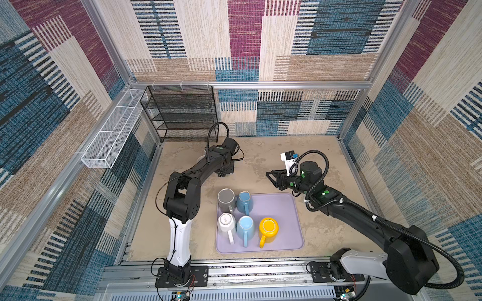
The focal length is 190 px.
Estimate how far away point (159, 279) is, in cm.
74.0
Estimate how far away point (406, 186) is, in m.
0.779
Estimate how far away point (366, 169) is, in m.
1.029
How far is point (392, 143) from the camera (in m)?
0.844
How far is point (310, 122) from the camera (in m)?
1.196
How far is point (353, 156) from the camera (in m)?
1.161
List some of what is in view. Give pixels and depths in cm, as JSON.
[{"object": "teal blue patterned mug", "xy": [244, 203], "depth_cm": 84.8}, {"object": "lavender silicone tray mat", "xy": [274, 224], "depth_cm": 78.2}, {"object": "grey mug", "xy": [226, 197], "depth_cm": 84.6}, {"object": "white wire mesh basket", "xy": [106, 145], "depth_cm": 73.4}, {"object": "yellow mug", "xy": [269, 227], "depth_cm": 77.1}, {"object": "aluminium front rail", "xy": [133, 280], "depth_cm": 75.8}]
